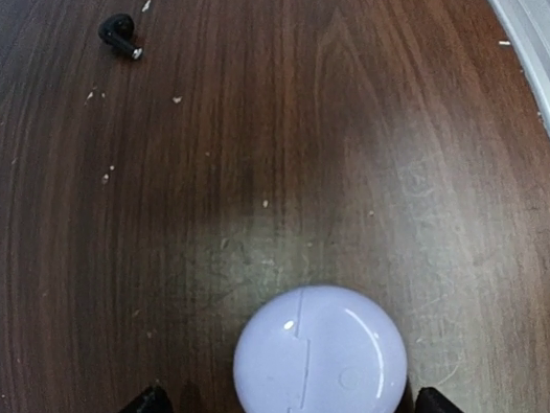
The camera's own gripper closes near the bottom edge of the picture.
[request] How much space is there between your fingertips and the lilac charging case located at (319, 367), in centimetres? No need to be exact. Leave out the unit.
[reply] 2
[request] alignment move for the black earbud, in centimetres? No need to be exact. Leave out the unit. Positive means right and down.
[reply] [-9, -12]
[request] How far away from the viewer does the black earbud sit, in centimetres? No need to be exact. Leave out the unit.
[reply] 14
